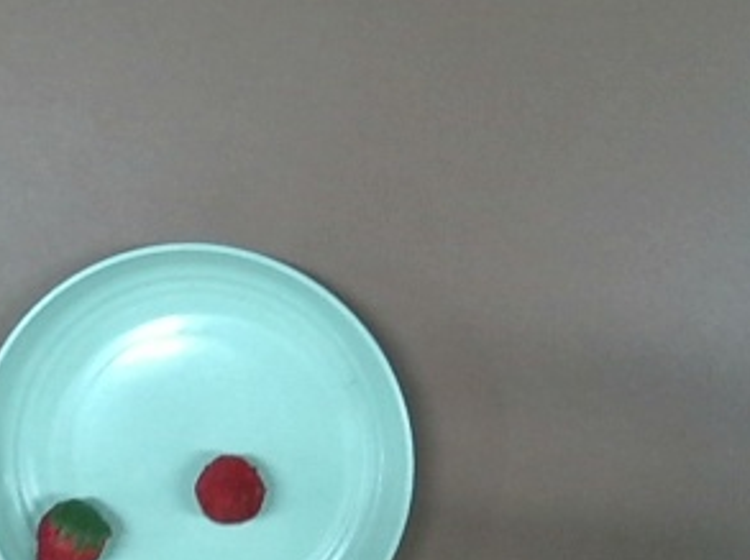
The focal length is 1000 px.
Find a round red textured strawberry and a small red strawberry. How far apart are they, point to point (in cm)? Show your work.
Round red textured strawberry: at (229, 487), depth ≈ 44.5 cm
Small red strawberry: at (75, 533), depth ≈ 44.5 cm
Gap across the image ≈ 7.2 cm
Depth gap = 44.5 − 44.5 = 0.0 cm
Straight-line distance = √(gap across the image² + depth gap²) = √(7.2² + 0.0²) = 7.2 cm
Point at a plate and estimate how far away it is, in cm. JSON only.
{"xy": [177, 354], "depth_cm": 45.8}
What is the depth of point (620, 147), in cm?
45.0
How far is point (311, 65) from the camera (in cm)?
45.1
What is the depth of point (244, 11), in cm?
44.9
